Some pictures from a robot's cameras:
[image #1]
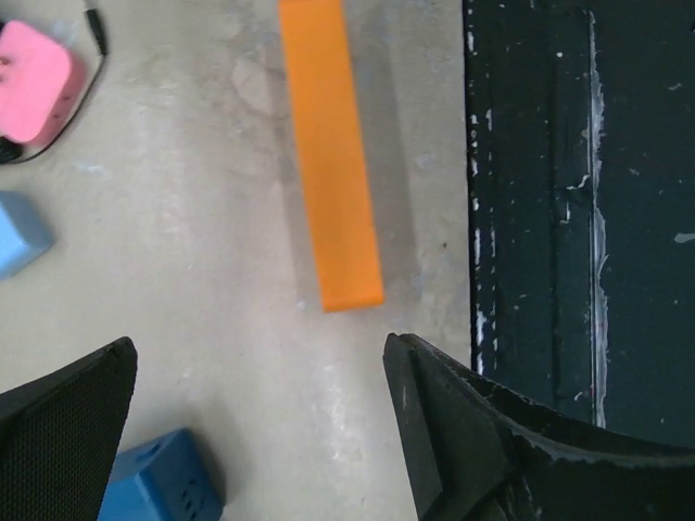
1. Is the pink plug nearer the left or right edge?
left
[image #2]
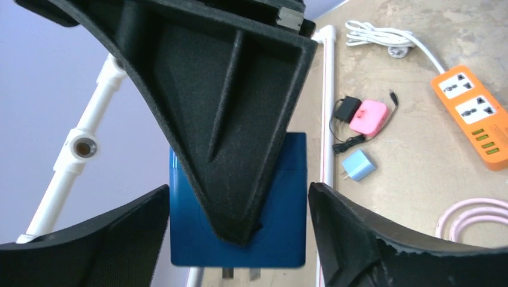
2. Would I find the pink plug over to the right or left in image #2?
right
